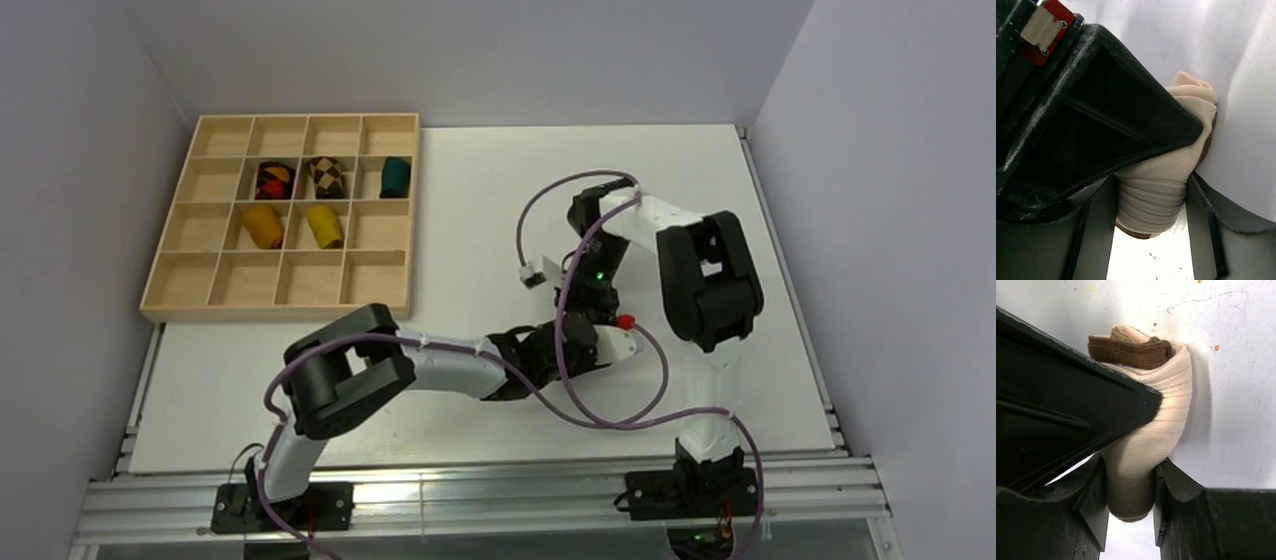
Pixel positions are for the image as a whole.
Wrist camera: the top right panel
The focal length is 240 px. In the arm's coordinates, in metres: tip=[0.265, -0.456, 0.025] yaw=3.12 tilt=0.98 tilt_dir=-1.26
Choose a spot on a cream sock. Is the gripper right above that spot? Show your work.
Cream sock: pixel (1154, 186)
Where the gripper would land: (1153, 173)
Error right in the image ≈ 0.013 m
Error up in the image ≈ -0.004 m
Image right, in the arm's axes = (cos(yaw), sin(yaw)) = (cos(3.12), sin(3.12)) = (-1.000, 0.022)
Image up, in the arm's axes = (-sin(yaw), cos(yaw)) = (-0.022, -1.000)
Move = error right · image right + error up · image up = 0.013 · (-1.000, 0.022) + (-0.004) · (-0.022, -1.000) = (-0.013, 0.004) m
Target = tip + move = (0.265, -0.456) + (-0.013, 0.004) = (0.252, -0.452) m
Length of the move = √((-0.013)² + 0.004²) = 0.014 m
Lined up (within 0.02 m)? 0.014 < 0.02, so yes
